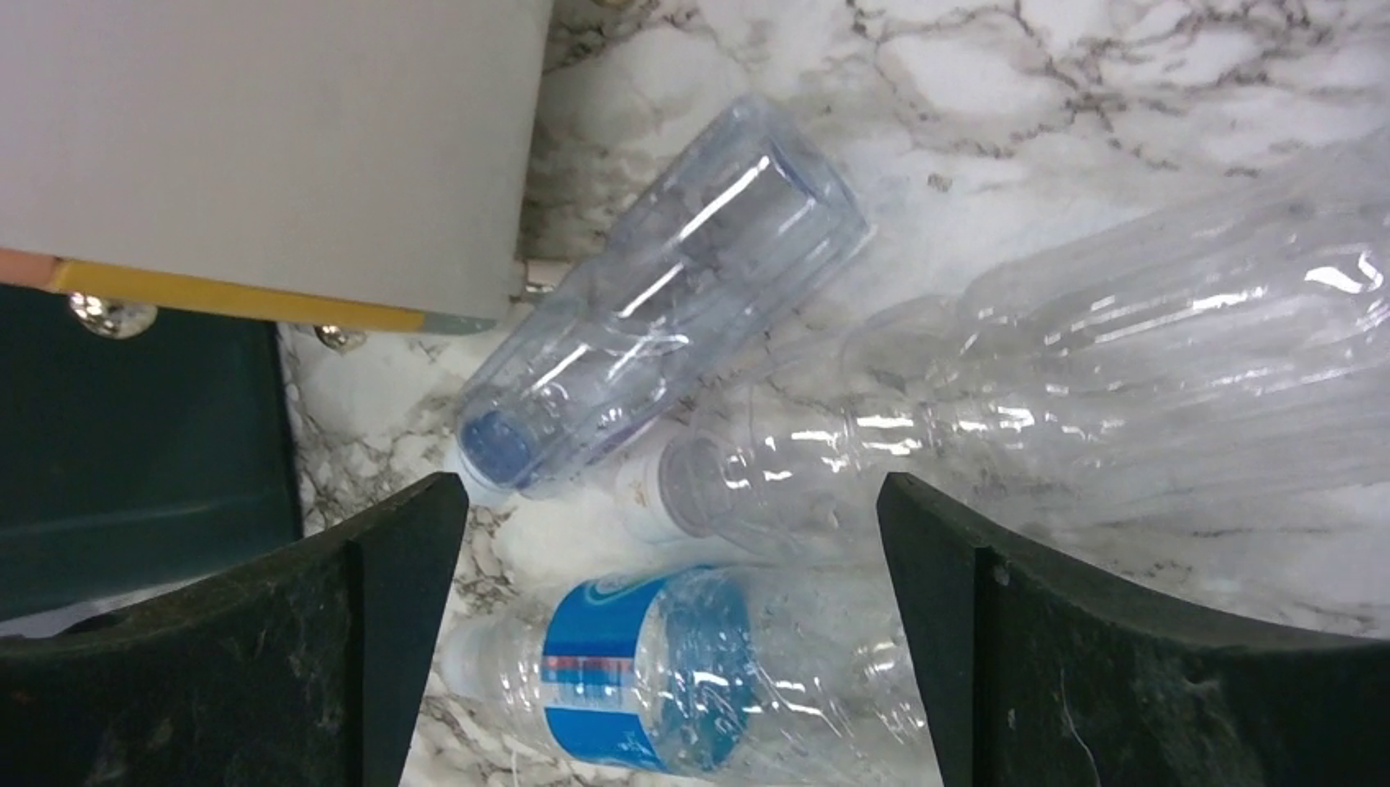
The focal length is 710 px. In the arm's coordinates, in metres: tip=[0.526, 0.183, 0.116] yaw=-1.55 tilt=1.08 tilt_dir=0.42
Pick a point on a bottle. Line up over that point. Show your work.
Bottle: pixel (744, 225)
Where the gripper would land: (854, 470)
Gap right in the picture ≈ -0.025 m
Gap up in the picture ≈ 0.080 m
Picture right, in the arm's axes = (cos(yaw), sin(yaw)) = (cos(-1.55), sin(-1.55)) = (0.021, -1.000)
Picture up, in the arm's axes = (-sin(yaw), cos(yaw)) = (1.000, 0.021)
Move = gap right * picture right + gap up * picture up = -0.025 * (0.021, -1.000) + 0.080 * (1.000, 0.021) = (0.079, 0.027) m
Target = tip + move = (0.526, 0.183) + (0.079, 0.027) = (0.605, 0.210) m
Distance to move = sqrt(0.079^2 + 0.027^2) = 0.083 m
Lined up already (within 0.02 m)? 0.083 >= 0.02, so no
